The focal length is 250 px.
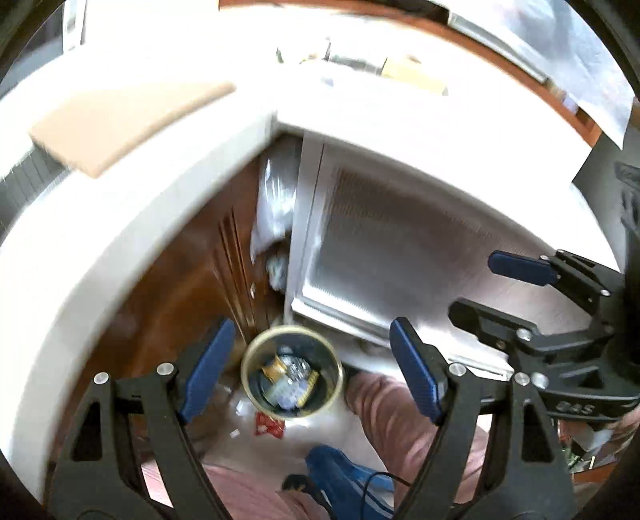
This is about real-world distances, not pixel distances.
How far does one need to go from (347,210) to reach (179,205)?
17.6 centimetres

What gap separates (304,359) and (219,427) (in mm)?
384

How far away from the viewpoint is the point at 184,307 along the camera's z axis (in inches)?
8.95

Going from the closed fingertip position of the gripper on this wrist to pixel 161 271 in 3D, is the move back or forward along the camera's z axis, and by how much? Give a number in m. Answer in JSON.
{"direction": "forward", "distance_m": 0.036}

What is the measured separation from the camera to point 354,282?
1.211 feet

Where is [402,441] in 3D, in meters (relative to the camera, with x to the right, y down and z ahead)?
(0.170, 0.371, 0.342)

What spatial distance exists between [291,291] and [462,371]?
15.58 inches

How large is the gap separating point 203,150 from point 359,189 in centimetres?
15.0

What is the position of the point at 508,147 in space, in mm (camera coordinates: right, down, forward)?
(316, -165, 278)

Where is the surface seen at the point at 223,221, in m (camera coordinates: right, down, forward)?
(-0.091, -0.028, 0.232)

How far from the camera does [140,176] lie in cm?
11.3

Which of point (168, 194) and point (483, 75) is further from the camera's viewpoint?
point (483, 75)

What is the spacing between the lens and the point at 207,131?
0.482 feet

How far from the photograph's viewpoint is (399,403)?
0.445 metres

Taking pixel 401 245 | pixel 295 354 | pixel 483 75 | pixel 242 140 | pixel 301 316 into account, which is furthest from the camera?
pixel 295 354

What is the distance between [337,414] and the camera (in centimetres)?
68.0

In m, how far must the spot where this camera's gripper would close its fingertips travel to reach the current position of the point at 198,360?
0.070

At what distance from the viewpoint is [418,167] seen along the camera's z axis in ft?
0.546

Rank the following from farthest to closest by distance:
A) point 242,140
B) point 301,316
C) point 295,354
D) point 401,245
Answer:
point 295,354
point 301,316
point 401,245
point 242,140

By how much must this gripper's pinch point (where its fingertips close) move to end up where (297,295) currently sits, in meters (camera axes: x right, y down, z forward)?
(-0.032, 0.053, 0.325)

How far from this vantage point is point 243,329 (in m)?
0.470

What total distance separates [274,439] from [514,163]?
3.007ft

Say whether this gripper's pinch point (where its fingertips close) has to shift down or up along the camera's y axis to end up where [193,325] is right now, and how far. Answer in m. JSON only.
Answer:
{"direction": "down", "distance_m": 0.058}

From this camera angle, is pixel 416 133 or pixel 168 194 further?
pixel 416 133

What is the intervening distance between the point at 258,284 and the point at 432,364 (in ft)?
1.259

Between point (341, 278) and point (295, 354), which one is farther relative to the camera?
point (295, 354)

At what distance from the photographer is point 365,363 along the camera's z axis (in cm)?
67.7
